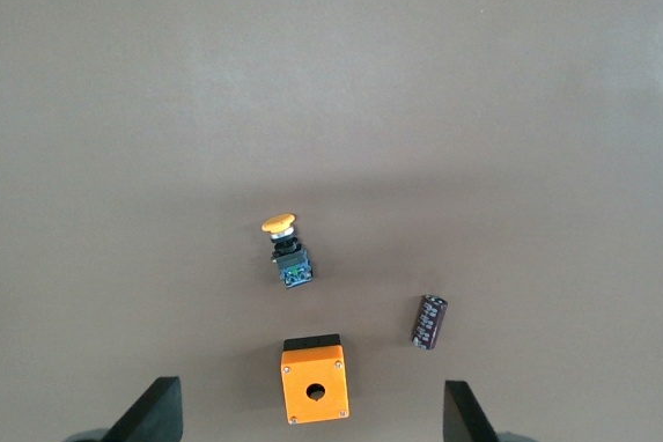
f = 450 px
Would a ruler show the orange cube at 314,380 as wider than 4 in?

no

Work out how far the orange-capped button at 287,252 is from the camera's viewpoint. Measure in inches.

About 20.1 in from the camera.

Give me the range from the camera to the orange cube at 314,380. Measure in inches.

Depth: 20.1 in.

